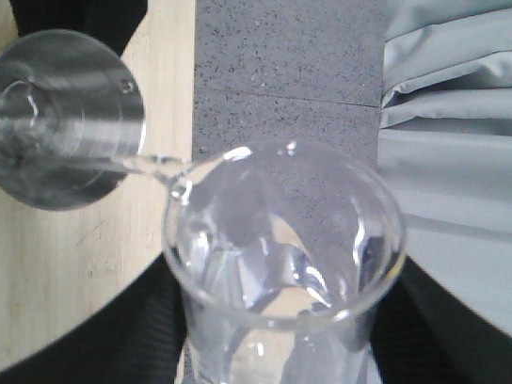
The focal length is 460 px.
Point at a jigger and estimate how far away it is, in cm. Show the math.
Pixel: (60, 96)
Edge pixels: (62, 30), (62, 209)
Size in the image = 209 − 30 = 179 px
Actual size ≈ 4.5 cm
Distance from the camera = focal length × actual size / size in the image = 460 × 4.5 / 179 = 11.6 cm
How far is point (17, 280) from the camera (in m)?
0.24
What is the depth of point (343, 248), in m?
0.12
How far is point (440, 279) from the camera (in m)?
0.56
